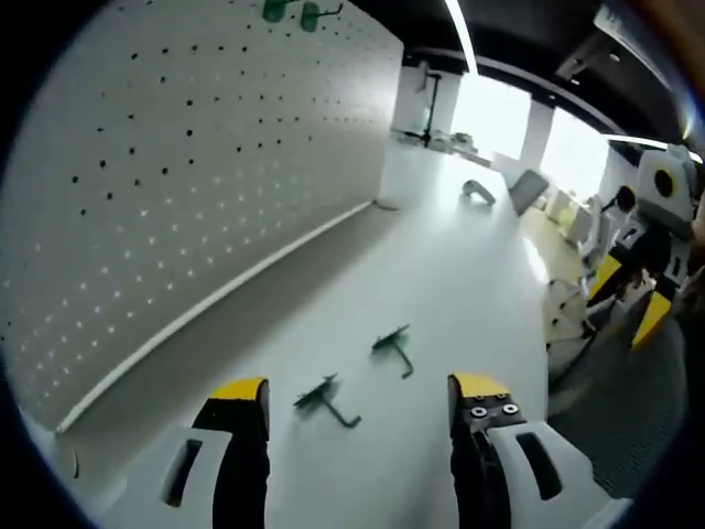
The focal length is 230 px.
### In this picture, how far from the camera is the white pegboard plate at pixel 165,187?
133 mm

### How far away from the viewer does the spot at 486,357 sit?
212 mm

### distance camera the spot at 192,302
201 mm

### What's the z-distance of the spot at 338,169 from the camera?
338 mm

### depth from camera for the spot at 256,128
184 mm

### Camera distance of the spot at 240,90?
145 mm

